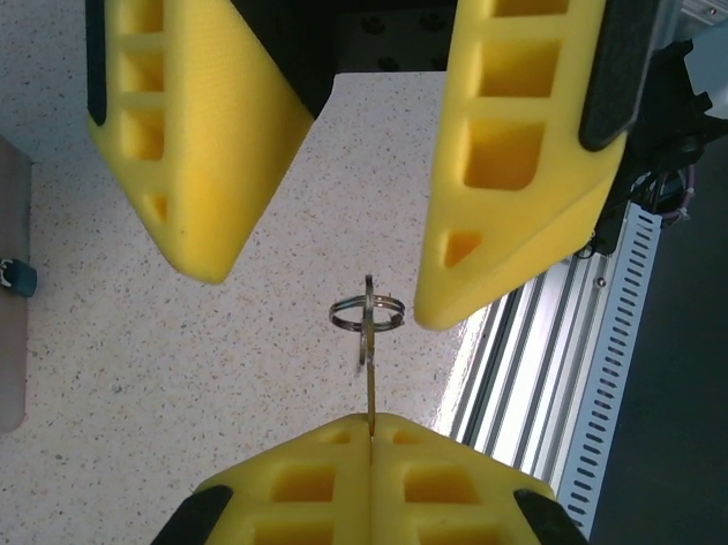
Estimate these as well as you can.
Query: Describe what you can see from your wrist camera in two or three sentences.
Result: Two yellow fingers with black parts reach in from the top, above a pale speckled surface. Facing them from the bottom, another pair of yellow fingers meets around a thin key-like piece with metal rings on it. A slotted metal rail runs along the right side, next to a dark area.
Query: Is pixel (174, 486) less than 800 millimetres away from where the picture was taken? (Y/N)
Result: Y
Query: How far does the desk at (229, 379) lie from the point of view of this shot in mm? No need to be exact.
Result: 384
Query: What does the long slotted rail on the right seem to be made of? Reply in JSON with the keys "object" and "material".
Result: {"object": "long slotted rail", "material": "metal"}
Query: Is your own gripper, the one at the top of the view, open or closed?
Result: It's open.
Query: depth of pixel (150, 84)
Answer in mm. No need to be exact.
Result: 90
